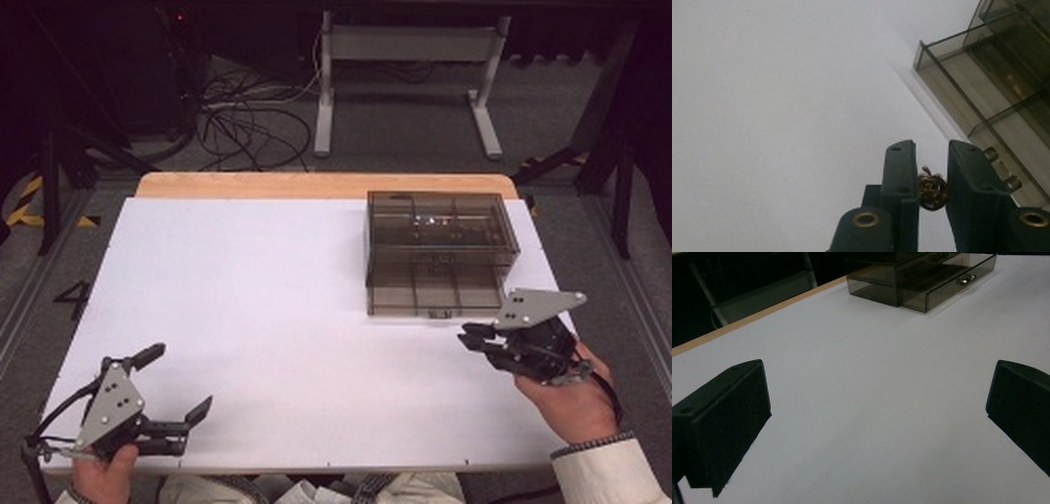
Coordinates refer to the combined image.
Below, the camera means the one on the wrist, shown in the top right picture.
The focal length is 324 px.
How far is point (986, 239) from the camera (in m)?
0.076
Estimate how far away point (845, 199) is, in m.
0.216
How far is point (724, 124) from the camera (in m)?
0.228
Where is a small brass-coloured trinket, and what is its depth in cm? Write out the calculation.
Position in the image: (931, 190)
Edges: (934, 175), (934, 210)
Span in pixels = 210 - 175 = 35 px
Actual span: about 1.0 cm
Distance from the camera = focal length * actual span / span in pixels = 324 * 1.0 / 35 = 9.3 cm
